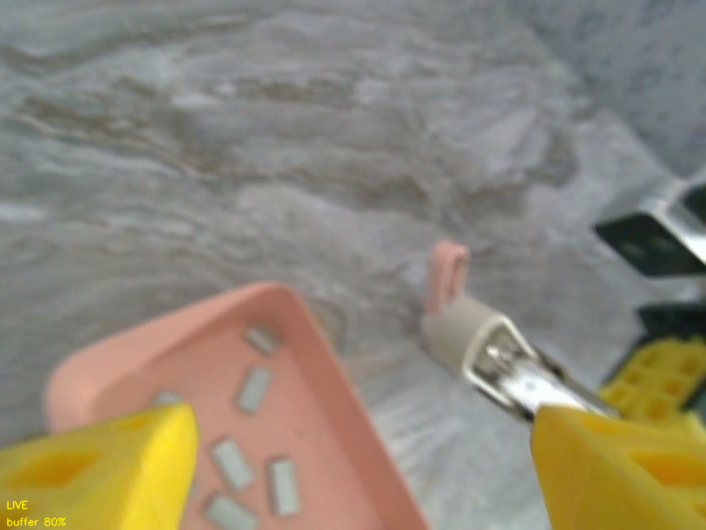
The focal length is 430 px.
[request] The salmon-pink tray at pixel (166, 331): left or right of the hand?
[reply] Left.
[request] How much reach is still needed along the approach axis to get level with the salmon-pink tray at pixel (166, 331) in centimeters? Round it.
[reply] 12 centimetres.
